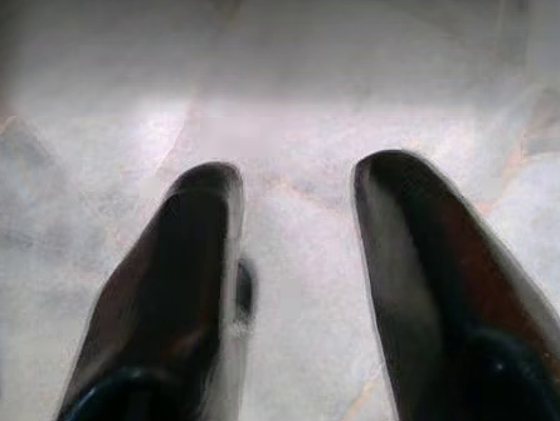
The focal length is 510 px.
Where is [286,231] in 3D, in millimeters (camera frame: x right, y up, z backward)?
(7, -24, -640)

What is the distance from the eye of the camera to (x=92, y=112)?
641mm

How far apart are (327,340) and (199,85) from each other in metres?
0.357

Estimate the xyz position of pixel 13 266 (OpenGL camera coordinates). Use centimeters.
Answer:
(-33.6, -7.1, -62.2)

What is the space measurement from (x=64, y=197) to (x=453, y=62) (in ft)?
1.723

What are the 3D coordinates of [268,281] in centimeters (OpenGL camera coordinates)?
(-1.5, -8.6, -63.6)

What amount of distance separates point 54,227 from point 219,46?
31.5 cm

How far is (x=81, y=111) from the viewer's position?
641 mm

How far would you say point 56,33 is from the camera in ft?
2.178

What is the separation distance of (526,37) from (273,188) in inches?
14.89

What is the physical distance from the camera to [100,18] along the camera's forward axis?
671 millimetres

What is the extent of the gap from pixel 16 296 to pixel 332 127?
0.450 m

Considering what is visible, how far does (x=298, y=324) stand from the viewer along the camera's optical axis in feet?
2.068

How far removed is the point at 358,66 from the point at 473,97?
0.496ft

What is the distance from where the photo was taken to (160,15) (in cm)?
66.6

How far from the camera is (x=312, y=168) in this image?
644 mm

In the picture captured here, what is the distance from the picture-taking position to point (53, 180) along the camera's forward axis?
2.065ft

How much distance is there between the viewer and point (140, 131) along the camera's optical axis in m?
0.640
